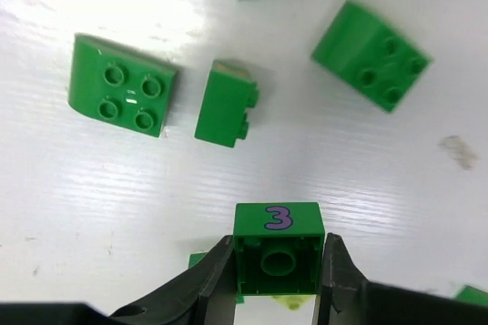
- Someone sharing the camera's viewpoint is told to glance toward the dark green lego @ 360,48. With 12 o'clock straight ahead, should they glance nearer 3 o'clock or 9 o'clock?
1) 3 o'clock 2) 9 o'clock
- 1
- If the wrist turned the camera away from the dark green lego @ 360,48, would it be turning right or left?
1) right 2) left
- 2
